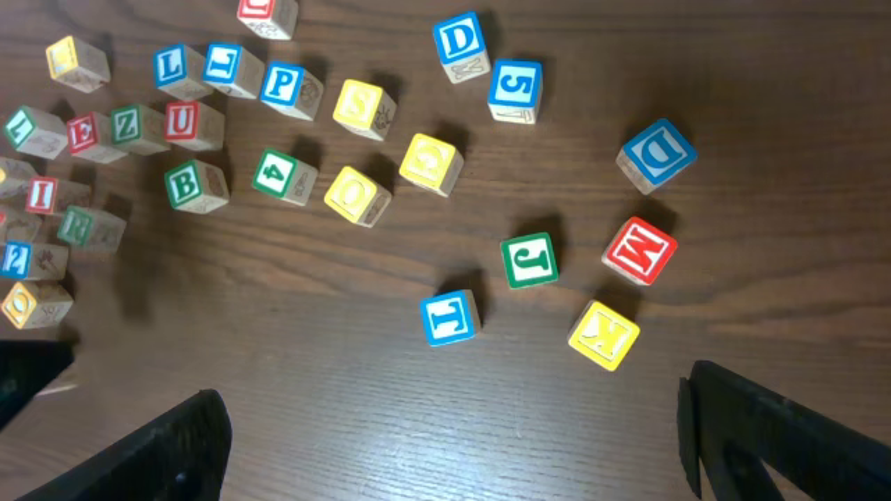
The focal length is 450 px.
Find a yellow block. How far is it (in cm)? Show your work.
Position in the image: (604, 334)
Edges: (579, 320), (628, 351)
Apparent size = √((628 - 579)² + (351 - 320)²) = 58 px
Actual size ≈ 3.2 cm
Depth = focal length × actual size / apparent size = 450 × 3.2 / 58 = 24.8 cm
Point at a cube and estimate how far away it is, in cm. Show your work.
Position in the image: (357, 196)
Edges: (333, 182), (381, 214)
Apparent size = √((381 - 333)² + (214 - 182)²) = 58 px
Actual size ≈ 3.9 cm
Depth = focal length × actual size / apparent size = 450 × 3.9 / 58 = 30.3 cm
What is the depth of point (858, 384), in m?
0.25
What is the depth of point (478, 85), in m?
0.32
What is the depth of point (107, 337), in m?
0.38
